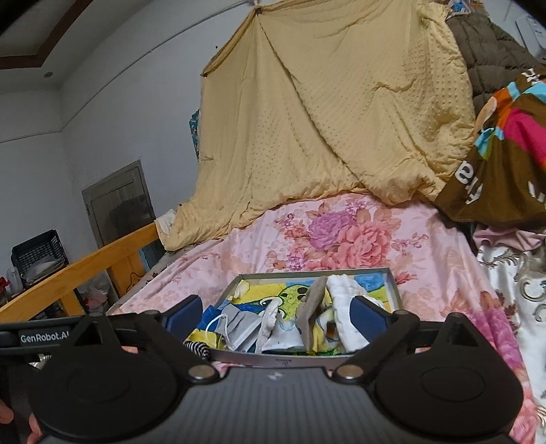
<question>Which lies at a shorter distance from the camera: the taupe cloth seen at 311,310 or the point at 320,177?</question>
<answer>The taupe cloth seen at 311,310 is in front.</answer>
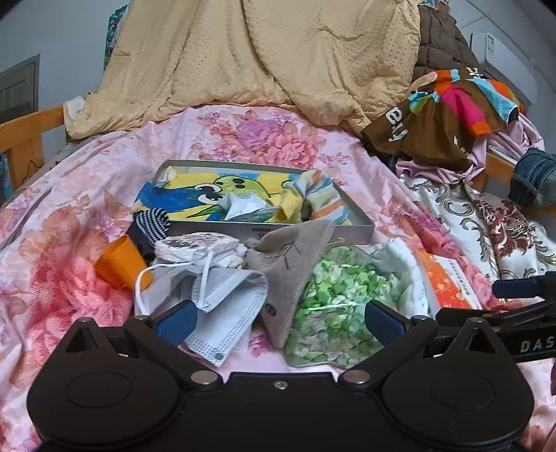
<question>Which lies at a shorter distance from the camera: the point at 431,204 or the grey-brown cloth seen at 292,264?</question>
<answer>The grey-brown cloth seen at 292,264 is in front.</answer>
